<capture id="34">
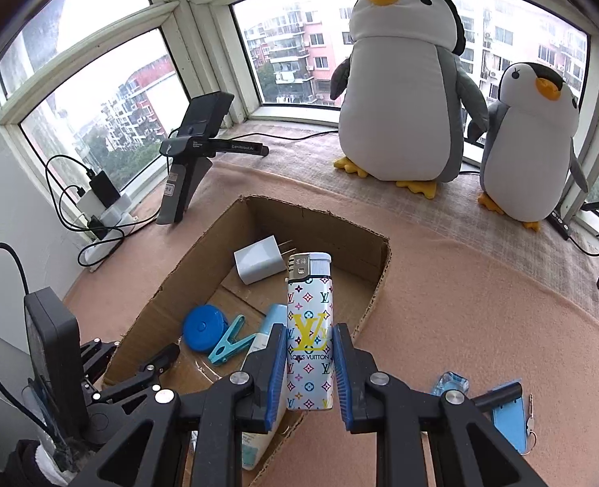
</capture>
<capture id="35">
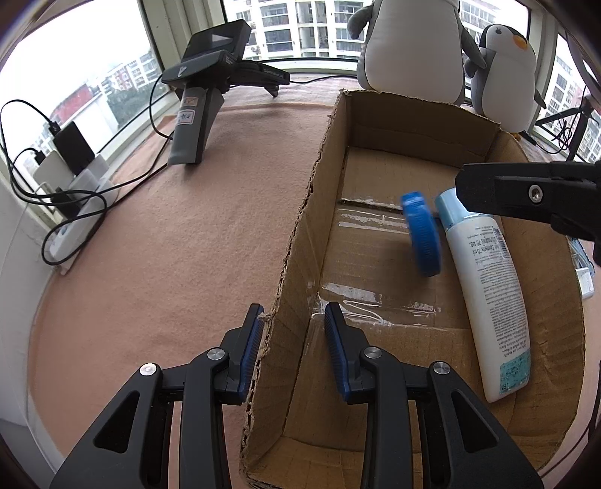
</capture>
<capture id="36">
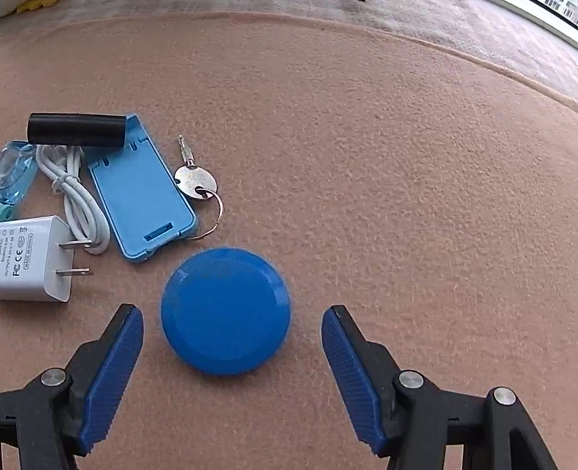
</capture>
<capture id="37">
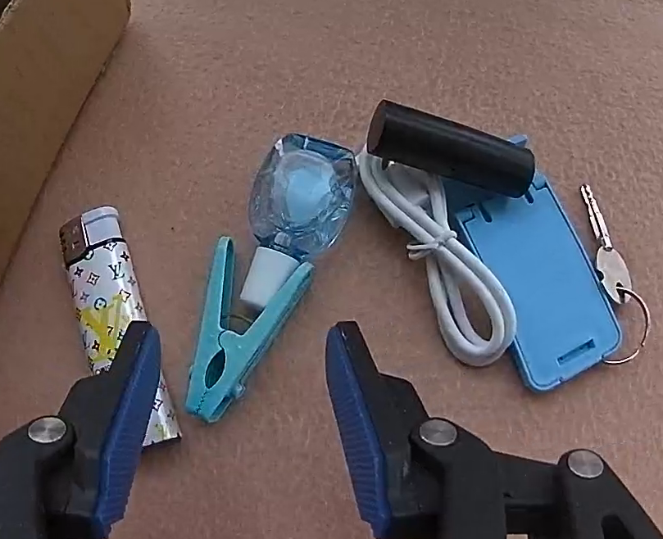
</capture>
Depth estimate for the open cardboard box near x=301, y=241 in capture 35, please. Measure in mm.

95

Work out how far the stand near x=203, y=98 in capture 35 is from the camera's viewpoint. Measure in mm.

201

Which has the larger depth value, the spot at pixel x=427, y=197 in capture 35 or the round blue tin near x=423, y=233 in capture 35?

spot at pixel x=427, y=197 in capture 35

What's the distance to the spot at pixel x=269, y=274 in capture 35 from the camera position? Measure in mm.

151

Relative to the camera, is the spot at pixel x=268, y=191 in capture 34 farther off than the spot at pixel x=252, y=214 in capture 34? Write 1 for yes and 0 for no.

1

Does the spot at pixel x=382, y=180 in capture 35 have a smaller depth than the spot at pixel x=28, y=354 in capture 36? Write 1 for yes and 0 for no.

0

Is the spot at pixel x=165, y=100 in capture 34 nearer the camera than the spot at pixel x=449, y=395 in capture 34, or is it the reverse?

spot at pixel x=449, y=395 in capture 34

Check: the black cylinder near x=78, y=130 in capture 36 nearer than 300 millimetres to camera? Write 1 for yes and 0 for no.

1

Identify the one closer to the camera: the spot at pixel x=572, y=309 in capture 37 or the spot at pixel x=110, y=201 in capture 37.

spot at pixel x=572, y=309 in capture 37

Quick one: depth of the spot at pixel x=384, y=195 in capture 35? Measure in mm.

168

